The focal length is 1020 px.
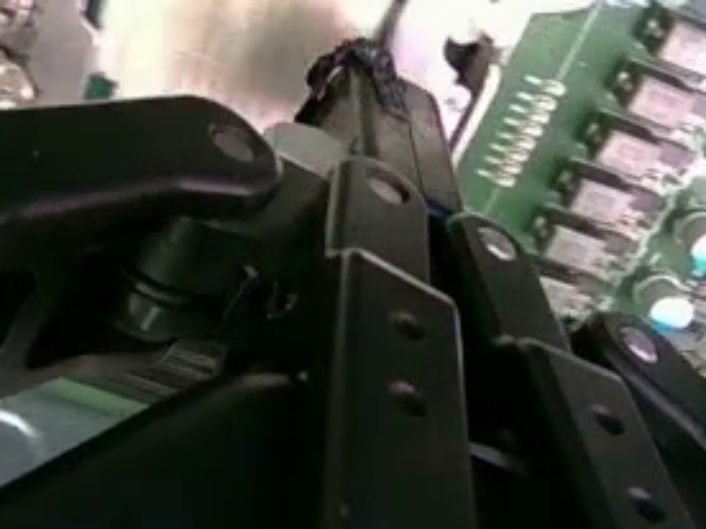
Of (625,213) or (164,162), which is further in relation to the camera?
(625,213)

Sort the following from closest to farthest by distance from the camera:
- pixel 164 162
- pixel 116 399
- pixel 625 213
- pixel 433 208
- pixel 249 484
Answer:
1. pixel 249 484
2. pixel 164 162
3. pixel 433 208
4. pixel 625 213
5. pixel 116 399

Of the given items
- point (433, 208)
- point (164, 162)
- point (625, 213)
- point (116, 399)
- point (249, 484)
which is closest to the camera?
point (249, 484)

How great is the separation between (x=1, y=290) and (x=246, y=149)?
1.34 inches

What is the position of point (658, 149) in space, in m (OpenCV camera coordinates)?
(0.053, -0.020, 0.178)

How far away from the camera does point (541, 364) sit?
10.4 cm

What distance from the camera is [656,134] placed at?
0.589ft

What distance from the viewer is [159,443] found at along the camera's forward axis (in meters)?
0.08

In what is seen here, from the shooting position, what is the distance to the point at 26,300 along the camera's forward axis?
0.321 ft

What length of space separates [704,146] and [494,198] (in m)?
0.04

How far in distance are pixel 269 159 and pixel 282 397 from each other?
0.118 ft

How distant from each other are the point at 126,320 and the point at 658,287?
0.388 feet

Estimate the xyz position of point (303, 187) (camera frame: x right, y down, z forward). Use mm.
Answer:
(-6, -9, 124)

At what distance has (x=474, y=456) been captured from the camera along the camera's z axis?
0.10 m

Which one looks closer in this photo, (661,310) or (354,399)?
(354,399)

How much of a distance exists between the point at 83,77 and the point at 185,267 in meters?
0.07

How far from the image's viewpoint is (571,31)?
0.563 ft

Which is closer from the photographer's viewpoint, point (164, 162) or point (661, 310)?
point (164, 162)

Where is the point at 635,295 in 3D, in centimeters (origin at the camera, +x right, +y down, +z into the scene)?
(5.5, 0.6, 20.2)

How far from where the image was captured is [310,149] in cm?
13.7

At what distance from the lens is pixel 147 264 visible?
11.0cm

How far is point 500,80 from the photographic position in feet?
0.58
